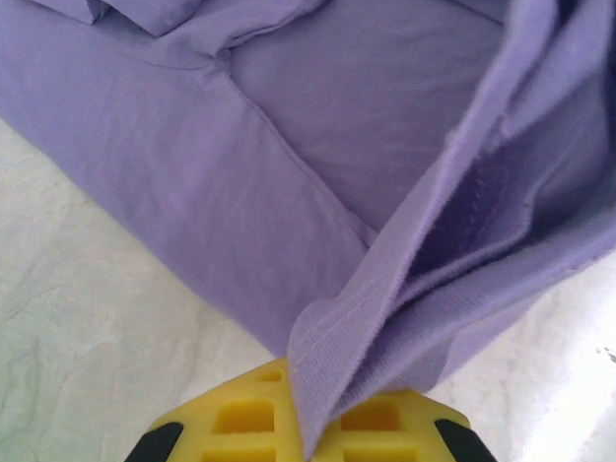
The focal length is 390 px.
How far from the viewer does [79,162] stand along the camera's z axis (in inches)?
10.59

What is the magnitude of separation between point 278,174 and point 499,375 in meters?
0.165

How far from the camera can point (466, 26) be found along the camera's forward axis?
0.708 feet

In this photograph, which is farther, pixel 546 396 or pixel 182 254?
pixel 182 254

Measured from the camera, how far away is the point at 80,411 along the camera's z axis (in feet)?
0.844

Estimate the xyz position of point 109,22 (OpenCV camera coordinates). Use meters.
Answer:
(-0.139, -0.147, 0.269)

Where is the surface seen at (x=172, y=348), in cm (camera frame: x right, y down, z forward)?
(-8.6, 7.5, 24.4)

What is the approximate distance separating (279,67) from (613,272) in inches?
8.45

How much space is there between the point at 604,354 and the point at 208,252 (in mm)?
221

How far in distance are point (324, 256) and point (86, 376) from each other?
184mm

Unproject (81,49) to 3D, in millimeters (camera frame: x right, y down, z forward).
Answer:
(-163, -130, 274)

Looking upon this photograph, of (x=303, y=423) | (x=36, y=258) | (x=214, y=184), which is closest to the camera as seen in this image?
(x=303, y=423)

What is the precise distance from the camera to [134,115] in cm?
26.1

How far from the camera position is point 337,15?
0.764 feet

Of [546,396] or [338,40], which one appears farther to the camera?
[338,40]

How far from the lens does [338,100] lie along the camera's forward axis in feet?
0.753

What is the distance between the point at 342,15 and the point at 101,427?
306mm

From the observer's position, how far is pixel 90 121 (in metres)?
0.269

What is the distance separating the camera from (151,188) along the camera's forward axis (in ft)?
0.835

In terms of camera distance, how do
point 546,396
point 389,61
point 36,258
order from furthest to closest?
point 36,258 → point 389,61 → point 546,396

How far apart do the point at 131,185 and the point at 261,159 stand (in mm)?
93

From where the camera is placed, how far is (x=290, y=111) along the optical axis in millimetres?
236

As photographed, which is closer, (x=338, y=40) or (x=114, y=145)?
(x=338, y=40)
